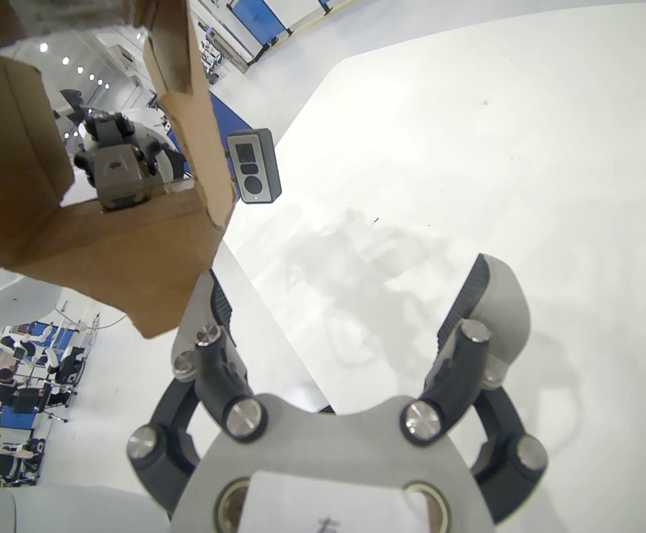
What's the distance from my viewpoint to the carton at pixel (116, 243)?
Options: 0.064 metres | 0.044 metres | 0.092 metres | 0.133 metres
0.092 metres
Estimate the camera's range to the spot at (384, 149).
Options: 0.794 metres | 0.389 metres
0.389 metres
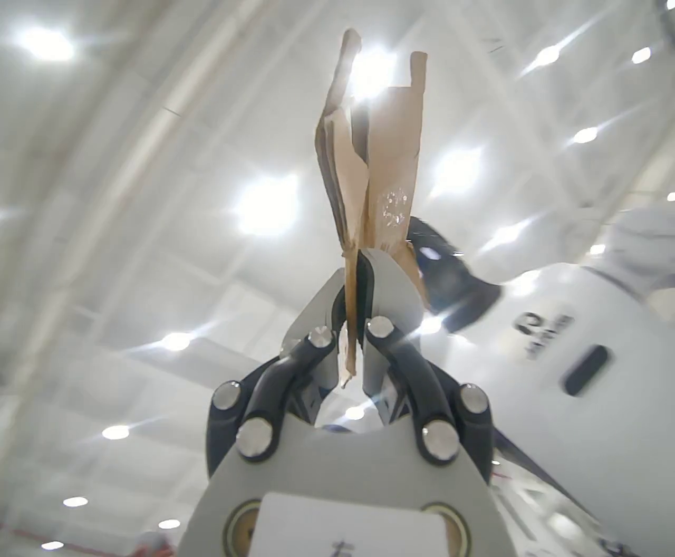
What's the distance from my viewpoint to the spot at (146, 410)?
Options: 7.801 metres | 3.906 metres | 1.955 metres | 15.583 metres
3.906 metres
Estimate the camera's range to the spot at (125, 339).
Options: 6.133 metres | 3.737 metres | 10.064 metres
3.737 metres
